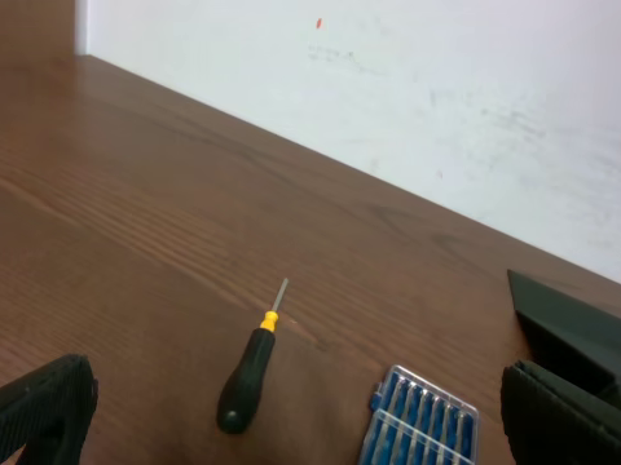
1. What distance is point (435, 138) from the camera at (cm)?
About 56.0 centimetres
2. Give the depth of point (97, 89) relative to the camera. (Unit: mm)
About 585 millimetres
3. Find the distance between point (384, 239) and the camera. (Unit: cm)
About 48.7 centimetres
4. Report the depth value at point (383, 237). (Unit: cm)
About 49.0 centimetres
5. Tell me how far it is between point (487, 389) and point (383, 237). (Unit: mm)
About 200 millimetres
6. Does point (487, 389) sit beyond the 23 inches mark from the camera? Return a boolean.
False
